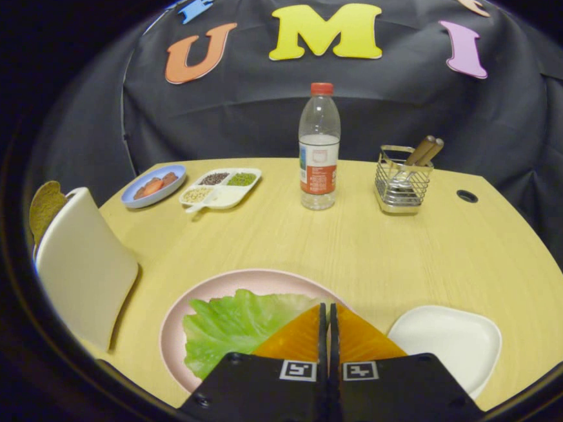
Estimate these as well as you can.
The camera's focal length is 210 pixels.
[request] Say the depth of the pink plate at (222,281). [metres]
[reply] 0.217 m
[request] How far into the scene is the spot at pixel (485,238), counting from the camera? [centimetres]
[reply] 22.4 cm
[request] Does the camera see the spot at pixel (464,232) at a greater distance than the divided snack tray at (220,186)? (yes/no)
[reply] No
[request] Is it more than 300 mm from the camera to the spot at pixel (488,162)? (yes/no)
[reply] Yes
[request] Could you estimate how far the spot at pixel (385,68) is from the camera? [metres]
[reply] 0.428 m
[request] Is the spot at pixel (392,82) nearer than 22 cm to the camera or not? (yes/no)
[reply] No
